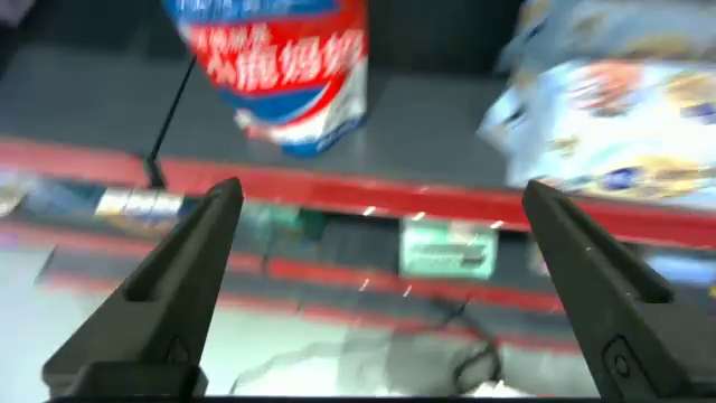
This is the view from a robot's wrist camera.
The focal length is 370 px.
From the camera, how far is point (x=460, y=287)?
69.1 cm or so.
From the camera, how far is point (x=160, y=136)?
39.9 cm or so.
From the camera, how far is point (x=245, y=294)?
102.0 cm or so.
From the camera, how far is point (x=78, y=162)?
40.6 cm or so.
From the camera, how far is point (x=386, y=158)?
36.9 cm or so.
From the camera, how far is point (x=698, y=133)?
25.0 cm or so.
